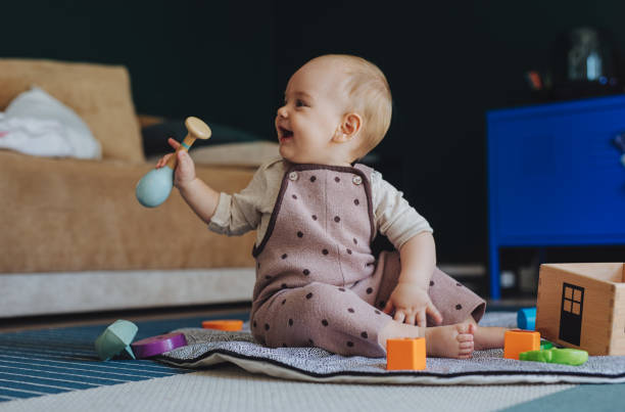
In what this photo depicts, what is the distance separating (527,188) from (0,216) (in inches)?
62.6

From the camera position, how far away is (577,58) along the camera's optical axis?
2373mm

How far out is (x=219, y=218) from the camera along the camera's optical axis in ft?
3.59

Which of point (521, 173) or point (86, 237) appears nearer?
point (86, 237)

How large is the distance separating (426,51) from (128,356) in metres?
2.33

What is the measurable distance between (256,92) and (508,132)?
164 centimetres

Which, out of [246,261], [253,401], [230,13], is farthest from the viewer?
[230,13]

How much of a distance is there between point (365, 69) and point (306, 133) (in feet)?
0.46

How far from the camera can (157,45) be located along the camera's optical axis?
312 centimetres

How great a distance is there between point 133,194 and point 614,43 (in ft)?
5.92

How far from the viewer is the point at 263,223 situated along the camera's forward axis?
109 cm

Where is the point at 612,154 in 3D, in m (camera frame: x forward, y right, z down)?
(2.11, 0.92, -0.16)

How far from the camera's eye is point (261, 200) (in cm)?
109

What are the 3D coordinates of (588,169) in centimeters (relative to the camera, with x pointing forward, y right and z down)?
(216, 86, -11)

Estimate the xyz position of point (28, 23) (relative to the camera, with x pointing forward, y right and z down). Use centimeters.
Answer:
(262, -108, -69)

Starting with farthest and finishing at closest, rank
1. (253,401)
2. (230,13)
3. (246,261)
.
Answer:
(230,13) → (246,261) → (253,401)

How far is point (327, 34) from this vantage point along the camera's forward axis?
3387mm

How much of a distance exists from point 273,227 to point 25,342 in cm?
51

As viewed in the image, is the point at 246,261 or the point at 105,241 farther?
the point at 246,261

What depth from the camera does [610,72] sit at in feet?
7.75

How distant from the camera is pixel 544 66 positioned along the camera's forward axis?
8.79ft

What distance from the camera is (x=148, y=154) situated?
245 cm

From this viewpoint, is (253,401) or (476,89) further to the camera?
(476,89)
